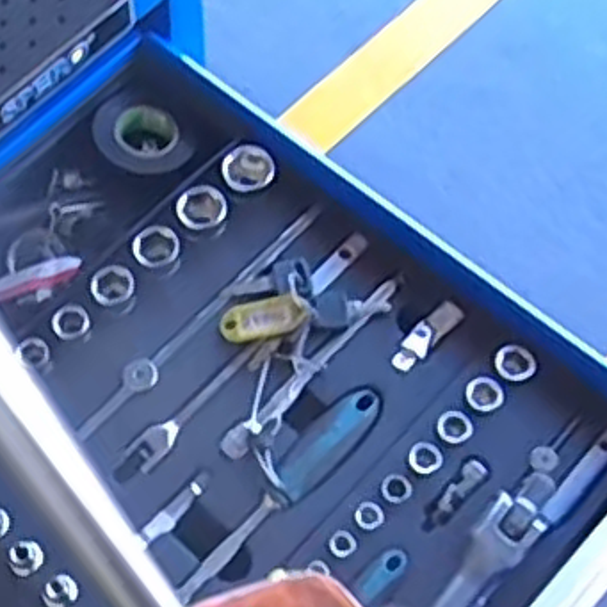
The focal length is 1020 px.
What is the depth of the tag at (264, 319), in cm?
56.0
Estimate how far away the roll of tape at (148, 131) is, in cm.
62.0
